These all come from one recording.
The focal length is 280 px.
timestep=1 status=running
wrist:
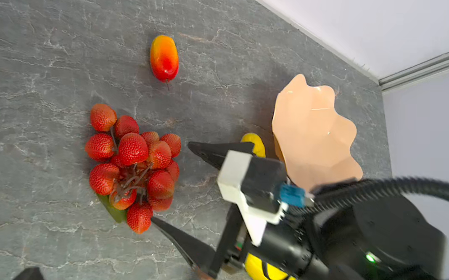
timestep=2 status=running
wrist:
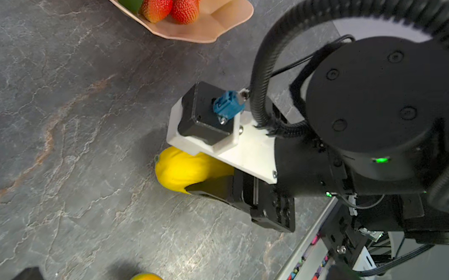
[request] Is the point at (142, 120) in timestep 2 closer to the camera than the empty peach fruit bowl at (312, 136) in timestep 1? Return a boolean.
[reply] True
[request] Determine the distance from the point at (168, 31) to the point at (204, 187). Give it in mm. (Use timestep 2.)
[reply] 178
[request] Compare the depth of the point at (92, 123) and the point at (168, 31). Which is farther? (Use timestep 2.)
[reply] point at (168, 31)
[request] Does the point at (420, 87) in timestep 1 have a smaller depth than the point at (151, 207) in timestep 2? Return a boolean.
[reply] False
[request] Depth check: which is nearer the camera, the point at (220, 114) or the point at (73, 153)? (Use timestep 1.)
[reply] point at (73, 153)
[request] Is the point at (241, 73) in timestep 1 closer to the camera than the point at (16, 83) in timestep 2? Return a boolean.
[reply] False
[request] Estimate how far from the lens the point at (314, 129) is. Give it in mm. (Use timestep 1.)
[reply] 669
